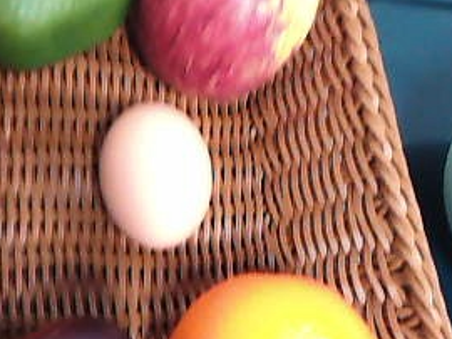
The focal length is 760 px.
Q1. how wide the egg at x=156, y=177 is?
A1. 1.7 inches

